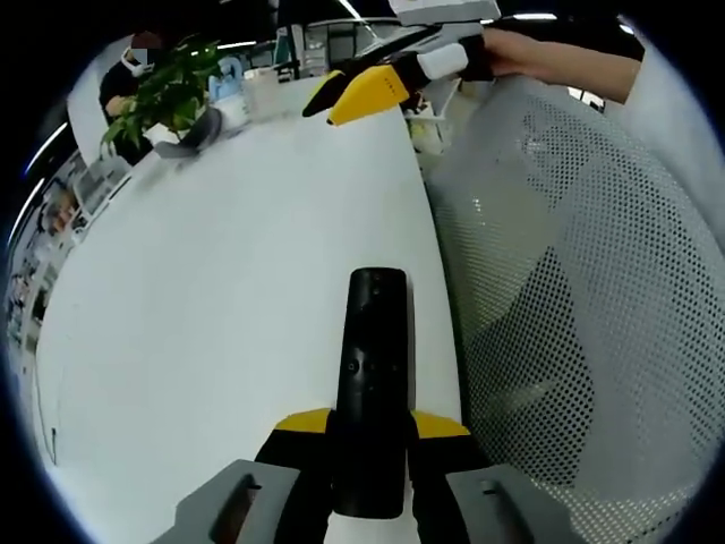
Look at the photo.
[request] What's the camera depth reading for the surface at <204, 323>?
[reply] about 154 mm
[request] Range to the black remote control at <374, 374>?
[reply] about 113 mm
[request] How far from the camera would you say the white table at <225, 285> is?
[reply] about 173 mm
[request] I want to know how far the surface at <370, 204> is from the camera.
[reply] about 219 mm
[request] Checking: how far is the surface at <322, 120> from my camera right now?
[reply] about 371 mm
[request] I need to know which is nearer the camera, the surface at <252, 350> or the surface at <443, 210>.
[reply] the surface at <252, 350>
[request] Is the surface at <431, 274> in excess of 120 mm from the lens?
[reply] yep
